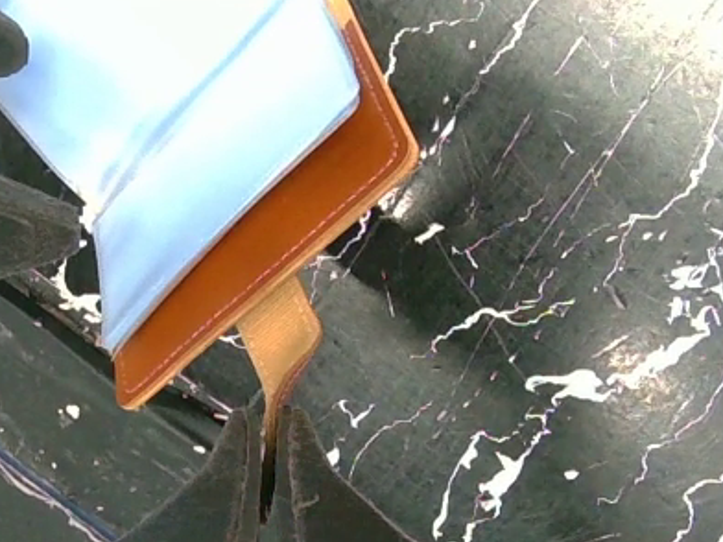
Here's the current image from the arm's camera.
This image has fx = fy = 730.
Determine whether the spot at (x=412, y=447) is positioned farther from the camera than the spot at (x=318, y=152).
yes
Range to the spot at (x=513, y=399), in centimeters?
22.4 centimeters
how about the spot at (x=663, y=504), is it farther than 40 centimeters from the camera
no
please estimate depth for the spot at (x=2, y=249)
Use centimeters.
14.7 centimeters
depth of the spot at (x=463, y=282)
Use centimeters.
21.8 centimeters
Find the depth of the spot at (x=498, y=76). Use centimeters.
20.2 centimeters
